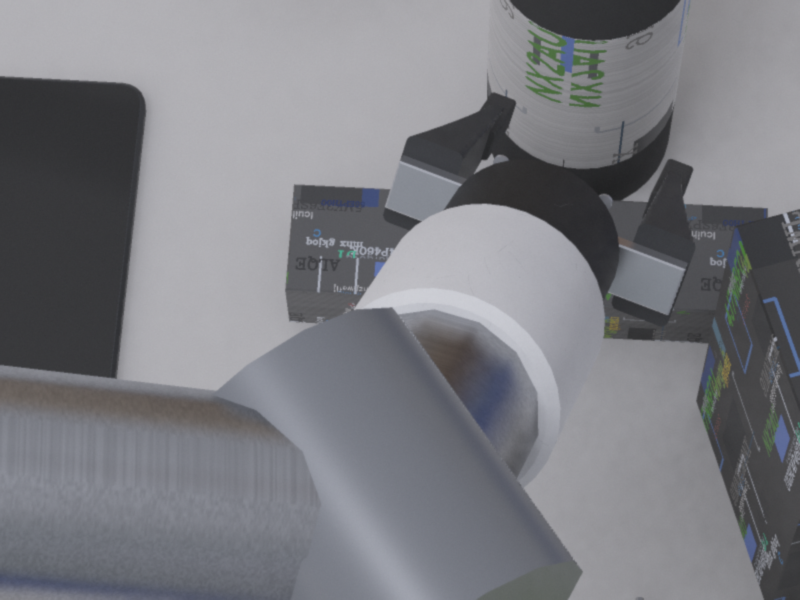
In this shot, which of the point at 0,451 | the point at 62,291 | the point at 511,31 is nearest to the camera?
the point at 0,451

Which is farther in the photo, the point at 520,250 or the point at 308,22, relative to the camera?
the point at 308,22

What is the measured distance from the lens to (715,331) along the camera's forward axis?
1118mm

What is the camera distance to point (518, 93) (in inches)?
45.47

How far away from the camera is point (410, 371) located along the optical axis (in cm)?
75.0

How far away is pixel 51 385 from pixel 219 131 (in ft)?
1.744

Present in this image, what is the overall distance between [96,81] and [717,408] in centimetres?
29.6

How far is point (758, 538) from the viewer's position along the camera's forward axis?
1.142 metres

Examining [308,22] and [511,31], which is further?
[308,22]

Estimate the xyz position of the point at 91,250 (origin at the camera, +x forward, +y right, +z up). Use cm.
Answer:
(121.6, -12.5, 2.0)

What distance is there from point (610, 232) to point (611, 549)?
0.288 metres

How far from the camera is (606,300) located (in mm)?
1176

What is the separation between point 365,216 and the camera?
1191mm

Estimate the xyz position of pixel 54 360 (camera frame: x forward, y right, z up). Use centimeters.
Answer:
(119.8, -13.8, -2.4)

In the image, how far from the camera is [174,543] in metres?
0.717

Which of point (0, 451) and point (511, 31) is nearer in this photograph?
point (0, 451)

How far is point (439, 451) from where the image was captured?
73.6 cm

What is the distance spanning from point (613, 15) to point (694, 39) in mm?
191

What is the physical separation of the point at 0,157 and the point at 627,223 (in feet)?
0.851

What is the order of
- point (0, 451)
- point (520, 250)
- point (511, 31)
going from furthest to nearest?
point (511, 31) → point (520, 250) → point (0, 451)

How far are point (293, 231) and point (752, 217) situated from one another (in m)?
0.182

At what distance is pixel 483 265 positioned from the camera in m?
0.830

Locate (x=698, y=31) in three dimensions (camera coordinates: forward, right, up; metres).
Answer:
(1.259, 0.125, 0.113)
